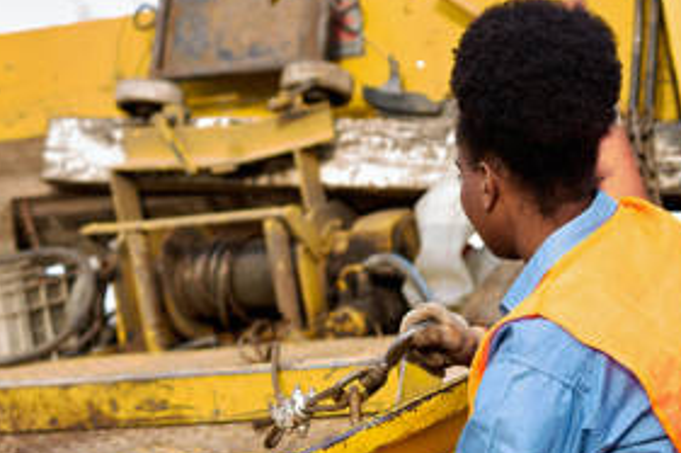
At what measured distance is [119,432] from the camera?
6.76 feet

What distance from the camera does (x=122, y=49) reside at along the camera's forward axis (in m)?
3.98

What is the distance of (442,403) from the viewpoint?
1.67m

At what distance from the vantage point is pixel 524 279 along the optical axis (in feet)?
4.76

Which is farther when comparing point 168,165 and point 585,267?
point 168,165

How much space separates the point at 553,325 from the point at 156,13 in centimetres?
290

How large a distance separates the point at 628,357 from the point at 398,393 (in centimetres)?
54

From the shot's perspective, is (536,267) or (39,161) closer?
(536,267)

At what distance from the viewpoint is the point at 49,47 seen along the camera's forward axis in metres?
4.02

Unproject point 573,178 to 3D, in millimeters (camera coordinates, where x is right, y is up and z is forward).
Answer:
(293, 61, 1429)

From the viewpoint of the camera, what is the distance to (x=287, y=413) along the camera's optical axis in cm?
172

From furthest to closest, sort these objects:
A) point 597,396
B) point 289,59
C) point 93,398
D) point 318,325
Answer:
point 289,59 → point 318,325 → point 93,398 → point 597,396

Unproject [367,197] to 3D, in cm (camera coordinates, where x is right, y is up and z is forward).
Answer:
(8, 9, 347)

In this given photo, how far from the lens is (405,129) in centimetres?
336

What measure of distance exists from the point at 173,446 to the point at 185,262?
149cm

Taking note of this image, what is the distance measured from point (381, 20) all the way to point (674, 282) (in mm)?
2453

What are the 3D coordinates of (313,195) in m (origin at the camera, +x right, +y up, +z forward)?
(-0.08, 0.09, 3.31)

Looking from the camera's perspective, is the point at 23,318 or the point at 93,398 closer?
the point at 93,398

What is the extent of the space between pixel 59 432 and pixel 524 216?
1071mm

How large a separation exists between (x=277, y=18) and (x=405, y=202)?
78 centimetres

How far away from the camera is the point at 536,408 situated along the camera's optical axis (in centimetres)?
124

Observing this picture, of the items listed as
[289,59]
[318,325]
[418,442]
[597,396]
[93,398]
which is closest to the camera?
[597,396]

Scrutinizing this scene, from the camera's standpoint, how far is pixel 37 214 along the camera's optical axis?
12.3ft
